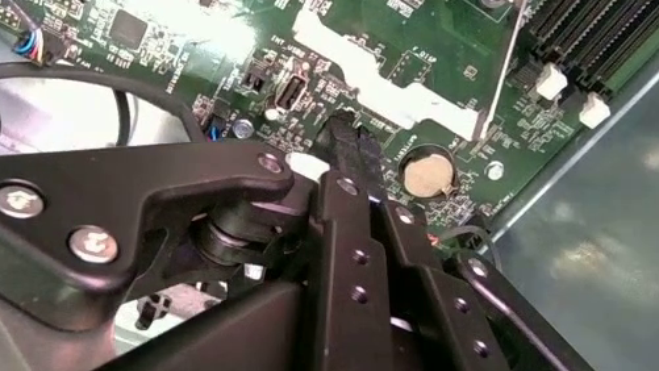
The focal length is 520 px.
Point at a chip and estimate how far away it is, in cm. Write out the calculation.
Location: (128, 29)
Endpoints: (112, 22), (142, 37)
Size in pixels = √((142 - 112)² + (37 - 22)²) = 34 px
Real size ≈ 1.1 cm
Distance = focal length × real size / size in pixels = 520 × 1.1 / 34 = 16.8 cm
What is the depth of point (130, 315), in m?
0.141
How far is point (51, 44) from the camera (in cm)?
18.2
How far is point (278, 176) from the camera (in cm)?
11.1
